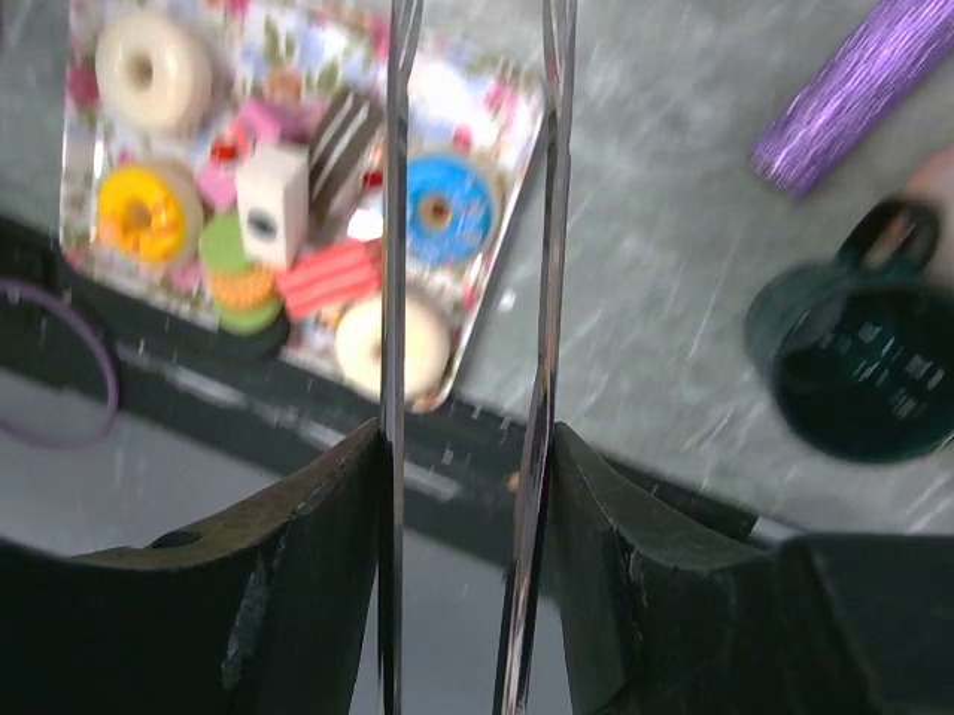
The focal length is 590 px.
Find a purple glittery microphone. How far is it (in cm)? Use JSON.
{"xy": [902, 40], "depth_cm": 26.0}
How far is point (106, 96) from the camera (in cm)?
34.9
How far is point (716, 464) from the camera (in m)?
0.374
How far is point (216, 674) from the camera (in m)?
0.061
